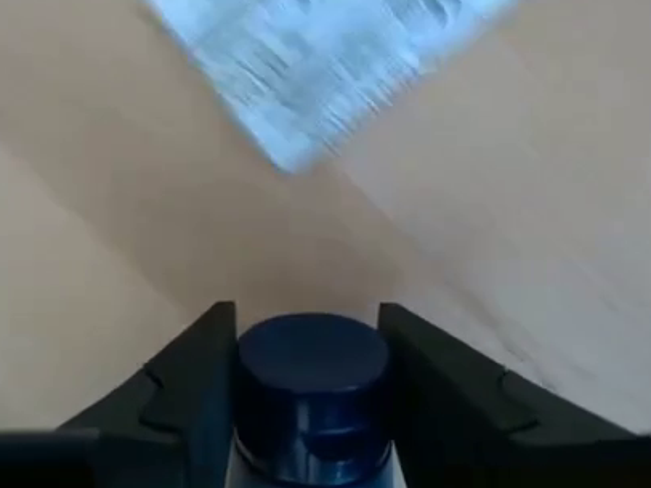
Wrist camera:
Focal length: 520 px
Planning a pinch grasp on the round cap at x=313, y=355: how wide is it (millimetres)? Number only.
25
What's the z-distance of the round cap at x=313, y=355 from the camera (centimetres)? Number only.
8.7
